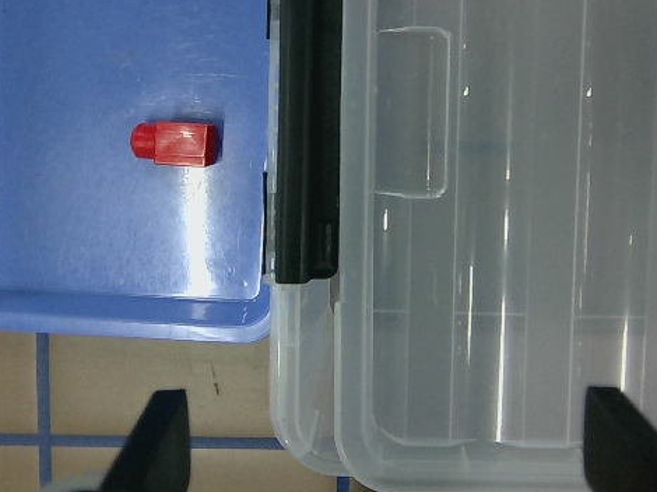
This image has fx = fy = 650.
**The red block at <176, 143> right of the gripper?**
No.

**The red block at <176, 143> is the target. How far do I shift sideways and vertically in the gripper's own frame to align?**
Left: 13.1 cm, up: 3.8 cm.

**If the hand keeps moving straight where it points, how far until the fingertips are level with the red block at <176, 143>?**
Around 31.1 cm.

